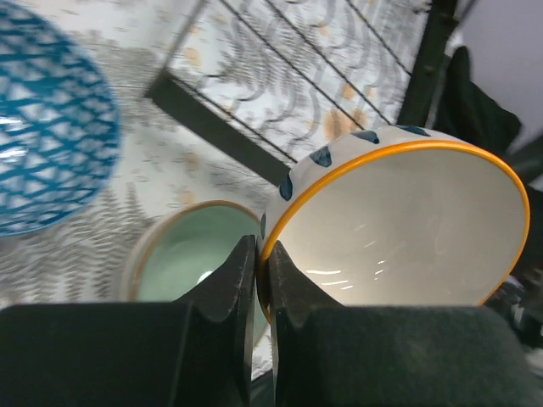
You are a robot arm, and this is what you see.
Query: Give me the depth of the spot at [500, 108]. [inches] Format: JSON
Result: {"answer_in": 23.5}
Query: Verify: the spot at [501, 41] has smaller depth from the camera than the spot at [427, 209]. Format: JSON
Result: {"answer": false}
Query: Does the spot at [416, 42] fall at a range of less than 38 inches from the camera? Format: JSON
Result: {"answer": true}
Query: Which of these is closer to the viewer: the spot at [41, 161] or the spot at [211, 167]? Format: JSON
Result: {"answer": "spot at [41, 161]"}
Query: Give me the range from the camera to the spot at [86, 87]. [inches] Format: JSON
Result: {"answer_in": 7.6}
Query: Based on this photo, what's the distance between the spot at [427, 209] and the spot at [86, 87] in inches? Format: JSON
Result: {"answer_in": 7.9}
